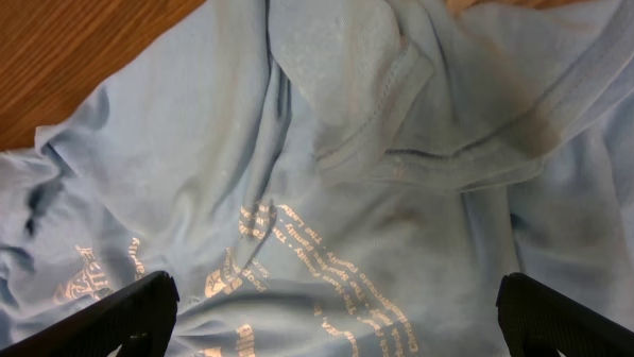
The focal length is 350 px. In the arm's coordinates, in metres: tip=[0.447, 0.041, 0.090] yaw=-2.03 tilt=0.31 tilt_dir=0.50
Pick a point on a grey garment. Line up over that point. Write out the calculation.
Grey garment: pixel (350, 151)
Spot straight below the gripper: (383, 187)
Error right in the picture ~ -0.017 m
Error up in the picture ~ 0.019 m
Picture right, in the arm's axes = (cos(yaw), sin(yaw)) = (cos(-2.03), sin(-2.03)) = (-0.443, -0.896)
Picture up, in the arm's axes = (-sin(yaw), cos(yaw)) = (0.896, -0.443)
Move = error right * picture right + error up * picture up = -0.017 * (-0.443, -0.896) + 0.019 * (0.896, -0.443) = (0.025, 0.007) m
Target = tip + move = (0.447, 0.041) + (0.025, 0.007) = (0.472, 0.048) m
Distance to move = sqrt(0.025**2 + 0.007**2) = 0.026 m
Already lined up (within 0.02 m)? 0.026 >= 0.02, so no
